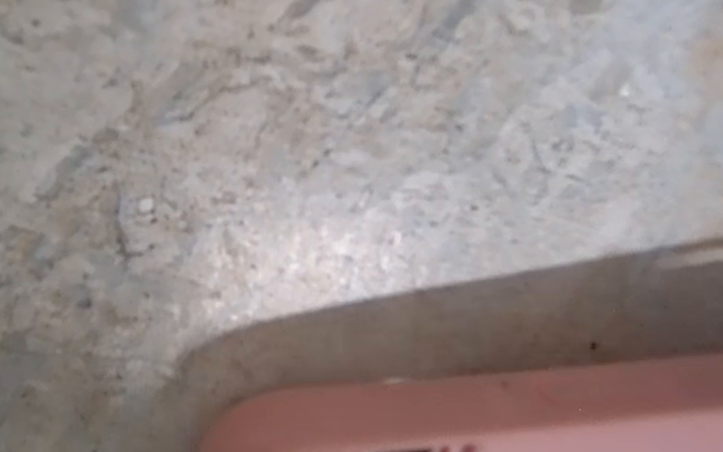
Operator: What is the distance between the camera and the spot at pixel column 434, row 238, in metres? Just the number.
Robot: 0.095
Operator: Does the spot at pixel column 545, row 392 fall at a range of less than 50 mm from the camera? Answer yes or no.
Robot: No
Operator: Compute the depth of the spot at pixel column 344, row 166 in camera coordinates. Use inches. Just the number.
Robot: 3.3
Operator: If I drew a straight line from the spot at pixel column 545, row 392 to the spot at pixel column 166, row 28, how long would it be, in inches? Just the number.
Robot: 2.9
